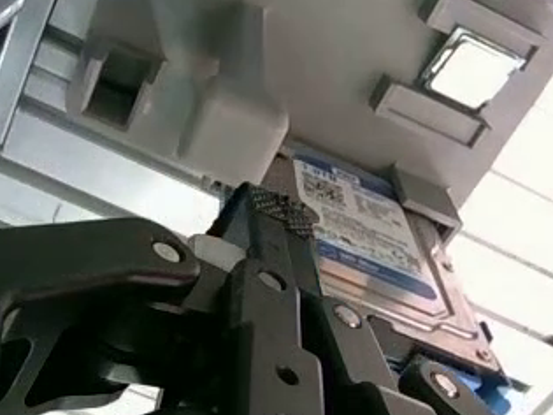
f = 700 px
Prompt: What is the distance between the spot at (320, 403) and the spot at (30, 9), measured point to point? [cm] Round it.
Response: About 30 cm.

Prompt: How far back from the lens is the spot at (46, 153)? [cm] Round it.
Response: It's about 38 cm away.

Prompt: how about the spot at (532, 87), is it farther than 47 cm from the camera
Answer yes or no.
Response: No.

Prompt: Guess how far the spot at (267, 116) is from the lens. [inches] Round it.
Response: 9 in from the camera.

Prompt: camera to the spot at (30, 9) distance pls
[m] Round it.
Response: Its depth is about 0.33 m.

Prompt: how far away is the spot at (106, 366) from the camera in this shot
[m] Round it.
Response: It's about 0.11 m away.

